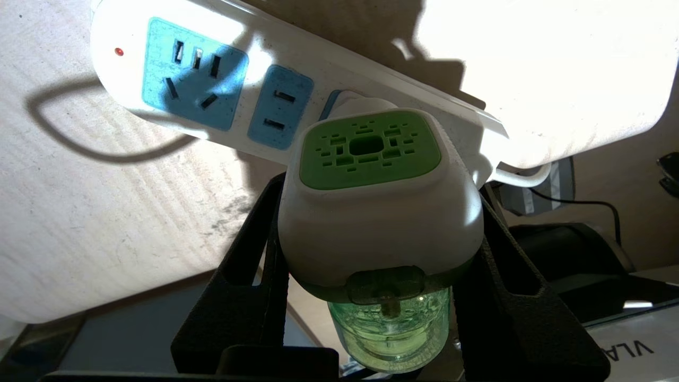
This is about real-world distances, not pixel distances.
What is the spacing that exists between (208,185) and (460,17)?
6.33 inches

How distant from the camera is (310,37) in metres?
0.137

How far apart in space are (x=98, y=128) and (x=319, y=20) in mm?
126

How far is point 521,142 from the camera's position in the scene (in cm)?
20.5

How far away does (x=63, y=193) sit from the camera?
0.645 ft

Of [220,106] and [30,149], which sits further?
[30,149]

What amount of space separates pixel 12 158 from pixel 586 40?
306 mm

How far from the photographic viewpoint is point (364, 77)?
14.0 centimetres

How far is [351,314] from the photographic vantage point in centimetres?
10.4

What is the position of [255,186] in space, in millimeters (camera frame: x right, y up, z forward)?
(-51, 6, 206)

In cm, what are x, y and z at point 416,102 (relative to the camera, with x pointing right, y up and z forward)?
(3.2, 4.1, 14.9)

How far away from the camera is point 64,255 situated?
0.221m

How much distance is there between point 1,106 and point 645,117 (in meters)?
0.347

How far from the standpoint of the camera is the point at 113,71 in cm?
13.1

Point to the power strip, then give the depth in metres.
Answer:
(174, 79), 0.134 metres

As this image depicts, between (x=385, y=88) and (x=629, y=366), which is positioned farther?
(x=629, y=366)

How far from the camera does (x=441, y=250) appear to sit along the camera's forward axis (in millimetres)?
85

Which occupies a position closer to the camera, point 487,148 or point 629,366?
point 487,148
